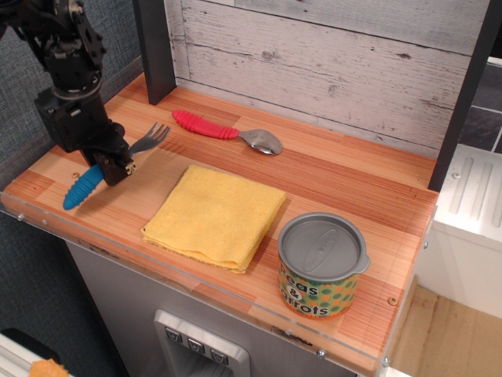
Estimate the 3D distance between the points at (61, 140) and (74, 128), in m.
0.015
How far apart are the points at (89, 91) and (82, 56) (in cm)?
2.8
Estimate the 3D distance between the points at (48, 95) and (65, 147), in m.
0.045
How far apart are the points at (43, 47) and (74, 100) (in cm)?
4.8
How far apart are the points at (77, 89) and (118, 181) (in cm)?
10.8
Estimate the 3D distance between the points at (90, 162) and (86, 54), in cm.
12.8
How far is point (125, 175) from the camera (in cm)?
47.4
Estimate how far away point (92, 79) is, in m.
0.400
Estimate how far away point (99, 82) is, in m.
0.399
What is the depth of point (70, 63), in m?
0.374
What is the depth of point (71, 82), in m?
0.388
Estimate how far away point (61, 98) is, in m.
0.390
